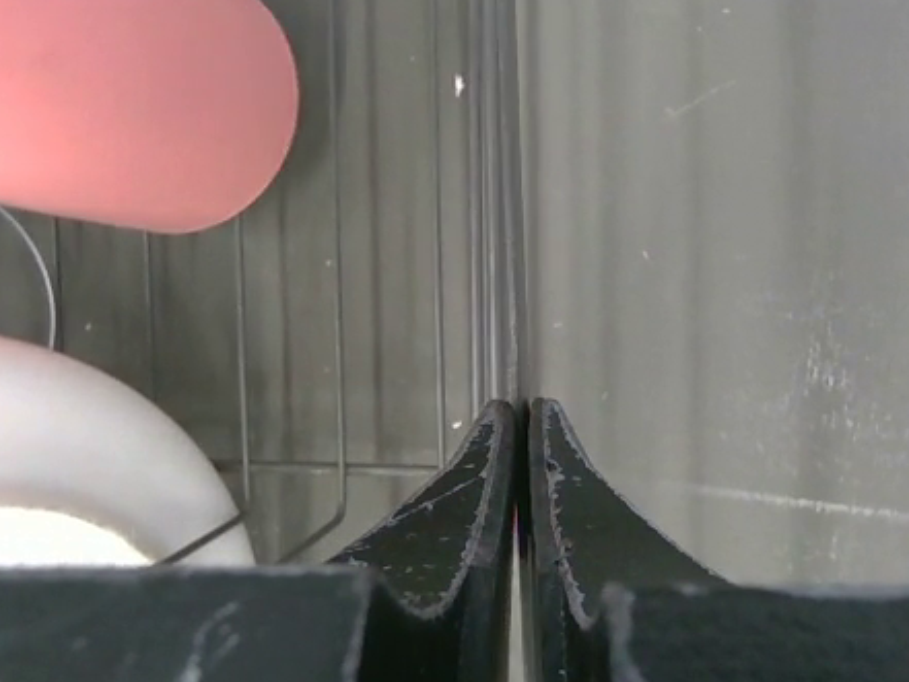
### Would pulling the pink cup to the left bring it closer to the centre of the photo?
No.

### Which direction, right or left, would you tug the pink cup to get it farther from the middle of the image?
Left.

